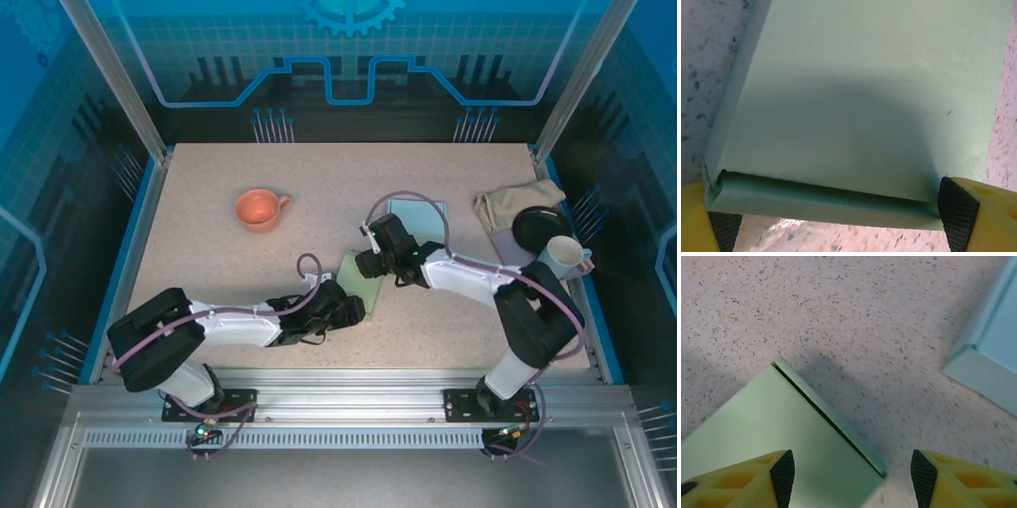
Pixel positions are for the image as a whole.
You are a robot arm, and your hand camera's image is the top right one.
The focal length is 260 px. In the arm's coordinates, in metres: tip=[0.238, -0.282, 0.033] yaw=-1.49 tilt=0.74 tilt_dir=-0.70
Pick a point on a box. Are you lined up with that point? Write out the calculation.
Box: at (871, 68)
Going straight down, the gripper lands at: (841, 190)
Offset right in the image ≈ 0.004 m
Offset up in the image ≈ 0.043 m
Image right, in the arm's axes = (cos(yaw), sin(yaw)) = (cos(-1.49), sin(-1.49)) = (0.081, -0.997)
Image up, in the arm's axes = (-sin(yaw), cos(yaw)) = (0.997, 0.081)
Move = offset right × image right + offset up × image up = 0.004 × (0.081, -0.997) + 0.043 × (0.997, 0.081) = (0.043, -0.001) m
New position = tip + move = (0.238, -0.282) + (0.043, -0.001) = (0.281, -0.283) m
Distance to move = √(0.043² + (-0.001)²) = 0.043 m
Lined up (within 0.02 m)? 0.043 ≥ 0.02, so no
